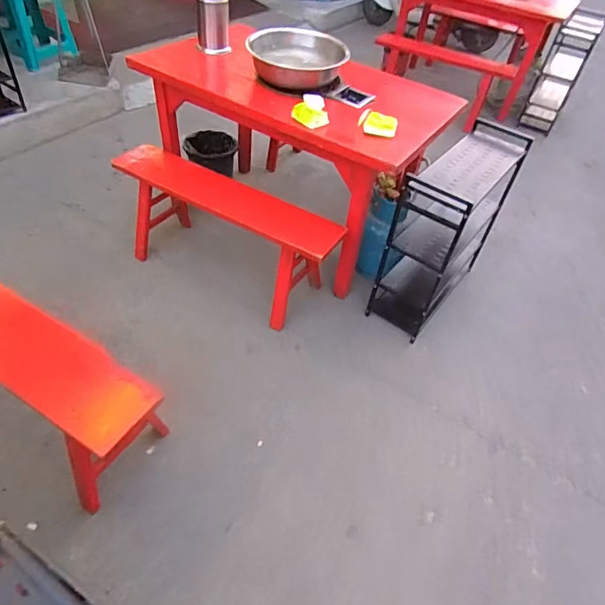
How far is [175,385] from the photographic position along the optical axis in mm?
1589

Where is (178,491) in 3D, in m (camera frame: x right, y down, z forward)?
(-0.364, 0.556, 1.342)

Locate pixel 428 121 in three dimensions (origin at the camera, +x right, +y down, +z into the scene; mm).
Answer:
(471, -679, 1712)

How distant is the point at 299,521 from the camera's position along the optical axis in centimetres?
131.3

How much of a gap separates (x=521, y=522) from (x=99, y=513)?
122.7 cm

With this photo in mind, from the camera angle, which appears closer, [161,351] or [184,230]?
[161,351]

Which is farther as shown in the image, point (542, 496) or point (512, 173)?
point (512, 173)

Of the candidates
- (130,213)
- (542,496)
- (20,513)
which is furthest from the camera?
(130,213)

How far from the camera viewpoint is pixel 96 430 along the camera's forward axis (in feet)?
3.540

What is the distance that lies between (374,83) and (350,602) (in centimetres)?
170.7

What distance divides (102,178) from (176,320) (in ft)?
3.448

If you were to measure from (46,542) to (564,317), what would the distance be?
2043mm

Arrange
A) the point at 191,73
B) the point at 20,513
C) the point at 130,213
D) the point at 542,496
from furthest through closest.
the point at 130,213
the point at 191,73
the point at 542,496
the point at 20,513

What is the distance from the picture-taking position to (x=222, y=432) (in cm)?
149.1

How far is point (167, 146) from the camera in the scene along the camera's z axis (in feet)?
6.300

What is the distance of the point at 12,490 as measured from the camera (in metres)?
1.291

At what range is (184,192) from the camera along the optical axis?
174.2 cm

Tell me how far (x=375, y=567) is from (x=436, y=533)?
8.29 inches

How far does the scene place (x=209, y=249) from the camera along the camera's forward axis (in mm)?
2020

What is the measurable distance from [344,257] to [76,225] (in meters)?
1.251

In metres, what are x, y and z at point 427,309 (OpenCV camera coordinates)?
(0.455, 0.024, 1.660)

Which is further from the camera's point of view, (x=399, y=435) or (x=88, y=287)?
(x=88, y=287)

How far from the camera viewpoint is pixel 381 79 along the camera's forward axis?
1722mm
